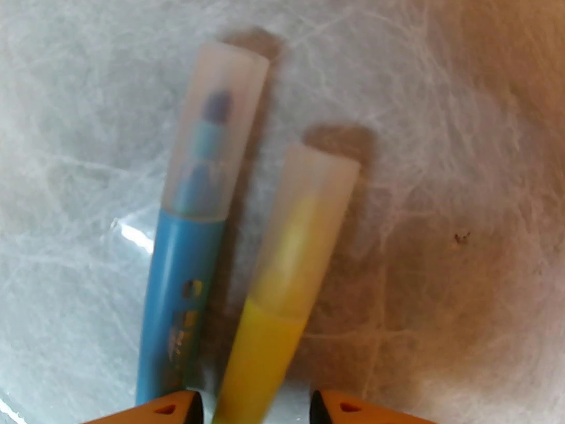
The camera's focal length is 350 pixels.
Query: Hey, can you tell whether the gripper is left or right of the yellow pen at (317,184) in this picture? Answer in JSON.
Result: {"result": "left"}
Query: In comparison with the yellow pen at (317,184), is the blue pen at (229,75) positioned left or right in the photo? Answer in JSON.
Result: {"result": "left"}
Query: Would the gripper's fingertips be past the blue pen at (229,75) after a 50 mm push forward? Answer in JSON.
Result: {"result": true}
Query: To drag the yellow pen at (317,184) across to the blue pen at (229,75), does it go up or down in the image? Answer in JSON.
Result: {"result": "up"}
